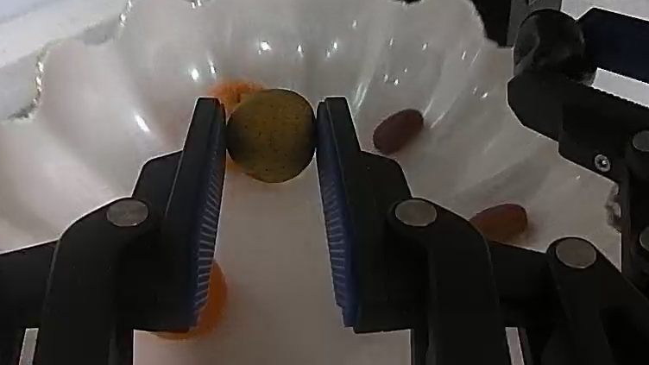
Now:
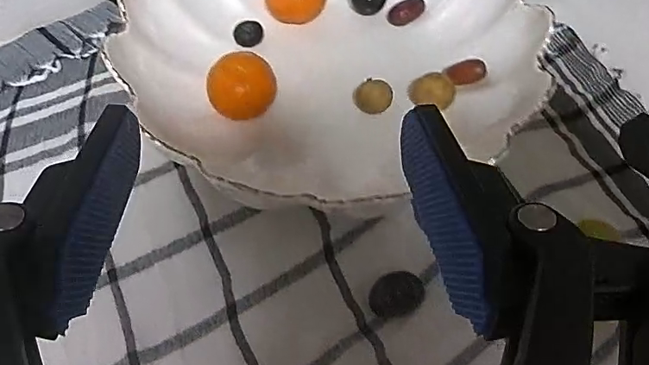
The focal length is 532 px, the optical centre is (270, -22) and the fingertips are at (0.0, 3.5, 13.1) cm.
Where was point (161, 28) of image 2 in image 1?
[48, 190]
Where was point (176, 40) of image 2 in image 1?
[70, 203]
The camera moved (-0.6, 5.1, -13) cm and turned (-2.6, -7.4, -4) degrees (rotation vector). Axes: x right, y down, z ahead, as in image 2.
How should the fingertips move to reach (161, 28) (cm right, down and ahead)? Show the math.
Match in image 1: (48, 190)
Lens distortion: too large to triangulate
Depth by eye ≈ 36.6 cm
Right of the camera = (x − centre x) × depth ÷ focal length = (161 − 270) × 36.6 ÷ 532 = -7.5 cm
Down from the camera = (y − centre y) × depth ÷ focal length = (28 − (-22)) × 36.6 ÷ 532 = 3.4 cm
From the fingertips = (right, down, depth) − fingertips = (-7.5, 3.4, 36.6) − (0.0, 3.5, 13.1) = (-7.5, -0.1, 23.5) cm
Would the fingertips close on that exact spot? no
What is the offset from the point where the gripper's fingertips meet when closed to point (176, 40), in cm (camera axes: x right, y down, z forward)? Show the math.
Match in image 1: (70, 203)
Lens distortion: too large to triangulate
Depth by eye ≈ 37.1 cm
Right of the camera = (x − centre x) × depth ÷ focal length = (176 − 270) × 37.1 ÷ 532 = -6.6 cm
Down from the camera = (y − centre y) × depth ÷ focal length = (40 − (-22)) × 37.1 ÷ 532 = 4.3 cm
From the fingertips = (right, down, depth) − fingertips = (-6.6, 4.3, 37.1) − (0.0, 3.5, 13.1) = (-6.6, 0.8, 24.0) cm
Would the fingertips close on that exact spot? no
